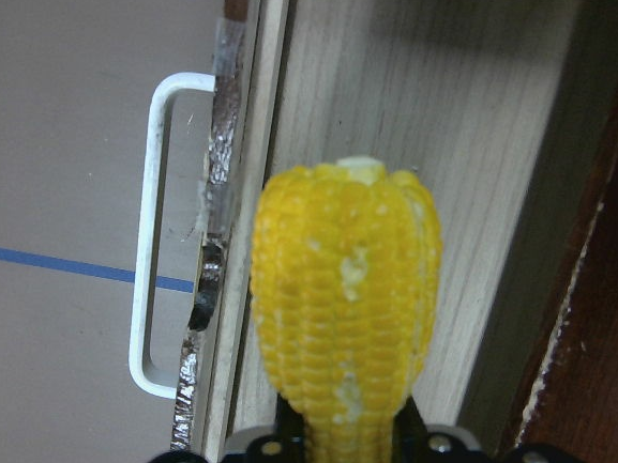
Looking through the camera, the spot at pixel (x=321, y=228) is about 4.4 inches away.
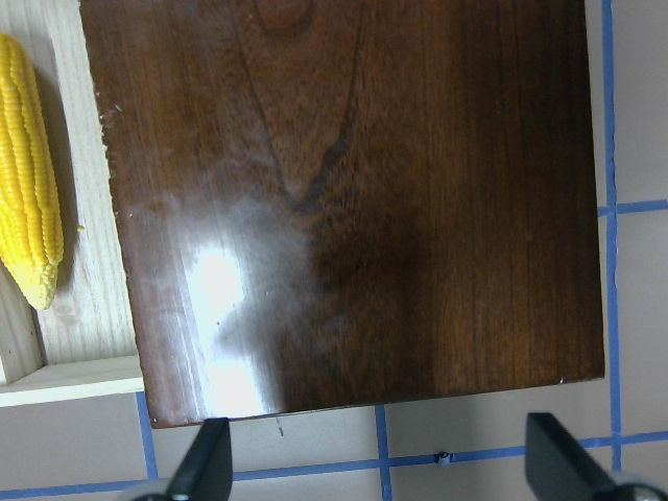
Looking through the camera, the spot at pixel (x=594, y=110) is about 18.3 inches away.
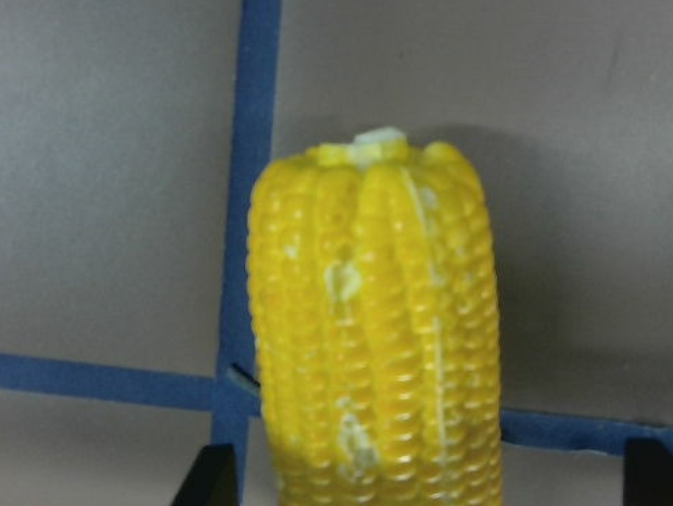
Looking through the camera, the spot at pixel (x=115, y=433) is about 7.2 inches away.
